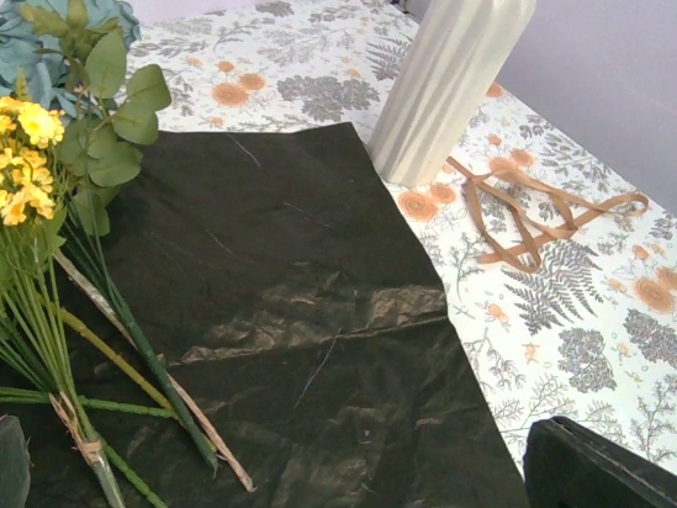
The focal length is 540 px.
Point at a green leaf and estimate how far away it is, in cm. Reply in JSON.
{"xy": [106, 59], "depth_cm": 40.5}
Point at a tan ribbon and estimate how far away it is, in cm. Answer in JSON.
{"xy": [506, 254], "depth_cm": 52.1}
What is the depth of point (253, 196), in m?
0.498
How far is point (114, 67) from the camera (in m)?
0.411
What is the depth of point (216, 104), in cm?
58.0
